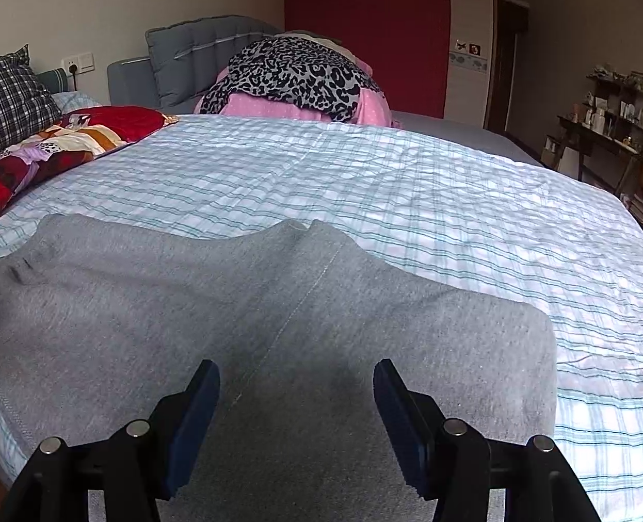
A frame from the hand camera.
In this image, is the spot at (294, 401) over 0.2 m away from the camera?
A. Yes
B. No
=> B
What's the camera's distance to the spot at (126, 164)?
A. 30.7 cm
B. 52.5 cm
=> B
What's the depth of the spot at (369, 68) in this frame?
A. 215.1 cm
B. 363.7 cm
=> A
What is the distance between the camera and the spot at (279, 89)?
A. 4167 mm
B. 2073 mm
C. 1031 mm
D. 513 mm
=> C
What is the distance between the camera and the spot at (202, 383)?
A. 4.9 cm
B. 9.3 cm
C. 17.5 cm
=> B
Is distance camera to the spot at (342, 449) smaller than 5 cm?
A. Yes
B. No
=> B
